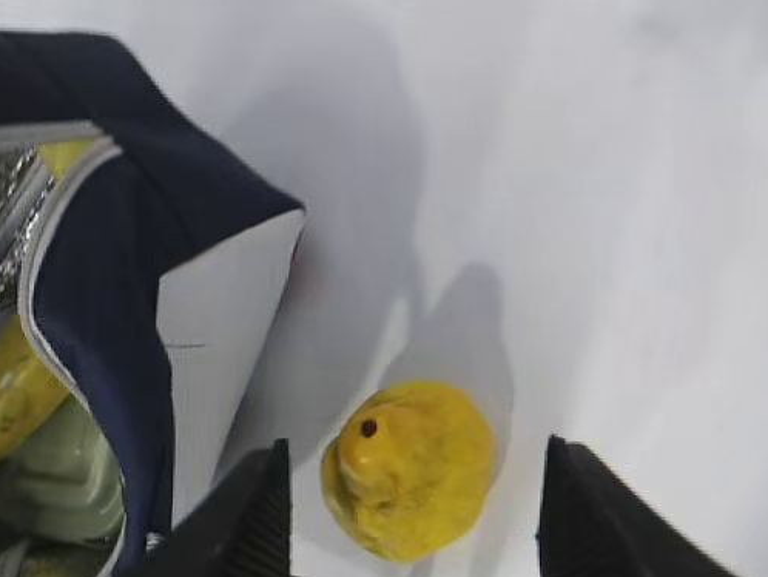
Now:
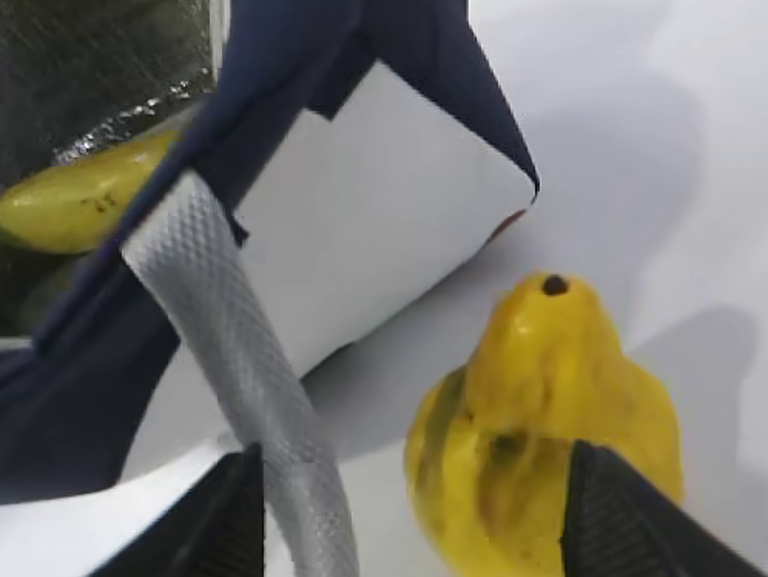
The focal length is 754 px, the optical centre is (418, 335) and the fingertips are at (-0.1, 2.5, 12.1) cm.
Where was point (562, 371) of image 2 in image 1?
[396, 466]
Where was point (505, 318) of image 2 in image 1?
[349, 454]
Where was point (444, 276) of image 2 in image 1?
[275, 307]
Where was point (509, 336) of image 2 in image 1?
[357, 464]
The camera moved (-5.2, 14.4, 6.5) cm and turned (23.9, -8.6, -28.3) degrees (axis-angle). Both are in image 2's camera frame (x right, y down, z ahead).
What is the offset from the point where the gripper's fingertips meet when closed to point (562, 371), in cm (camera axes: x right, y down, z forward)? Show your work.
Match in image 1: (396, 466)
Lens distortion: small
With the camera's turn undone = (396, 466) rotated by (-23.9, 8.6, 28.3) degrees = (356, 821)
Shift in y = 821 - 371 = 450 px
Pixels from centre = 821 - 335 = 486 px
Depth = (focal length × move down - pixels from centre × move ahead) / shift = (754 × 14.4 - 486 × 6.5) / 450 = (10857.6 - 3159) / 450 = 7698.6 / 450 = 17.1 cm
Right of the camera = (x - centre x) × depth / focal length = (562 - 418) × 17.1 / 754 = 3.3 cm
Down from the camera = (y - centre y) × depth / focal length = (371 - 335) × 17.1 / 754 = 0.8 cm
Offset = (right, down, depth) - fingertips = (3.3, 0.8, 17.1) - (-0.1, 2.5, 12.1) = (3.4, -1.7, 5.0) cm
Between the fingers? no
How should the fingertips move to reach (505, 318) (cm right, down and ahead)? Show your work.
Match in image 1: (349, 454)
Lens distortion: small
With the camera's turn undone = (349, 454) rotated by (-23.9, 8.6, 28.3) degrees = (317, 776)
Shift in y = 776 - 318 = 458 px
Pixels from centre = 776 - 335 = 441 px
Depth = (focal length × move down - pixels from centre × move ahead) / shift = (754 × 14.4 - 441 × 6.5) / 458 = (10857.6 - 2866.5) / 458 = 7991.1 / 458 = 17.4 cm
Right of the camera = (x - centre x) × depth / focal length = (505 - 418) × 17.4 / 754 = 2.0 cm
Down from the camera = (y - centre y) × depth / focal length = (318 - 335) × 17.4 / 754 = -0.4 cm
Offset = (right, down, depth) - fingertips = (2.0, -0.4, 17.4) - (-0.1, 2.5, 12.1) = (2.1, -2.9, 5.3) cm
Between the fingers? no
